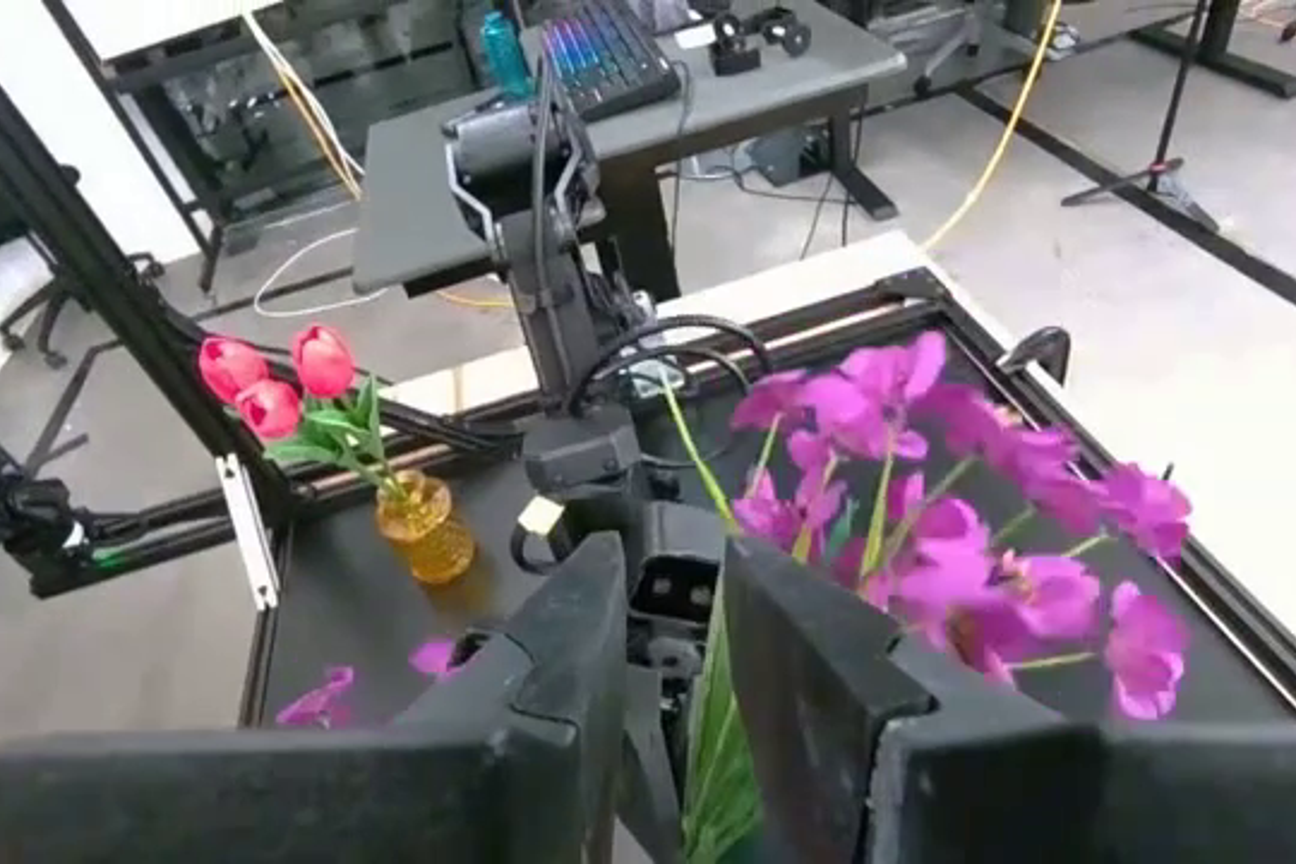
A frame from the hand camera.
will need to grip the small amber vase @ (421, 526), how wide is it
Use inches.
2.4
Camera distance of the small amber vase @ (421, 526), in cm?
68.4
